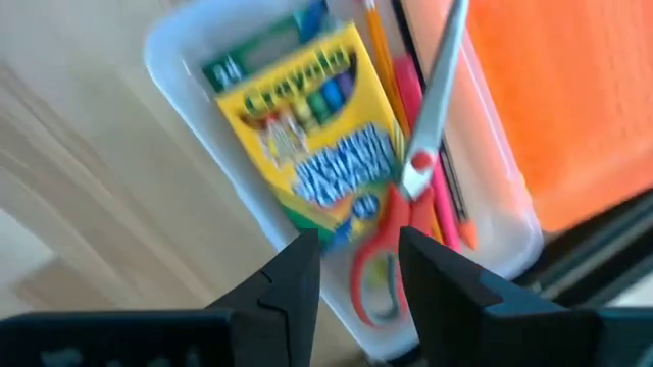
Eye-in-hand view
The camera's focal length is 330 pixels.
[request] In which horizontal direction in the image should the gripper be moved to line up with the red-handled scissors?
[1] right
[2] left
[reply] [1]
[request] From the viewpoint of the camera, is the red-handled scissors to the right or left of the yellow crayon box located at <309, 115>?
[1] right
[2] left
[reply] [1]
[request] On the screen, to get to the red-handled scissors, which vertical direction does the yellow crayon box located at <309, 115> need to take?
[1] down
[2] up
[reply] [1]
